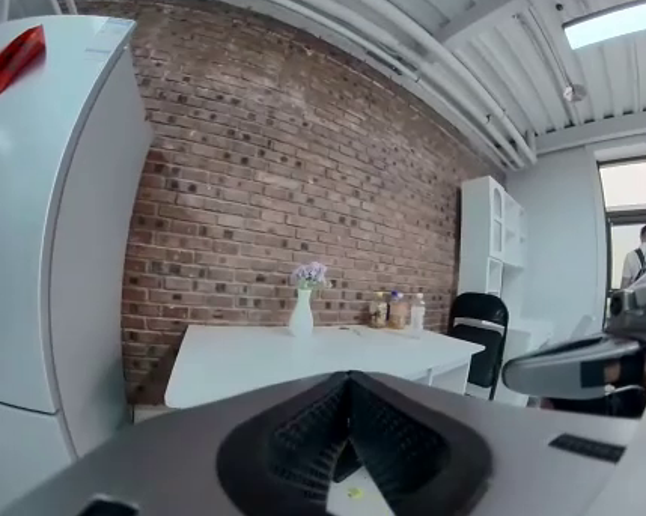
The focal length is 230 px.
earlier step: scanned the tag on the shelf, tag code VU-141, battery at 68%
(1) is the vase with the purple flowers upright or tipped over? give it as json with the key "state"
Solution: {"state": "upright"}
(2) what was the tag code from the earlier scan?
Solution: it was VU-141
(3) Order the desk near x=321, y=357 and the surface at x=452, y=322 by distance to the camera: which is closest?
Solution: The desk near x=321, y=357 is nearer the lens.
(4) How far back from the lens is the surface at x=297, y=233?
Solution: 114.9 cm from the camera.
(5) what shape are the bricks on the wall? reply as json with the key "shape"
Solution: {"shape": "rectangular"}
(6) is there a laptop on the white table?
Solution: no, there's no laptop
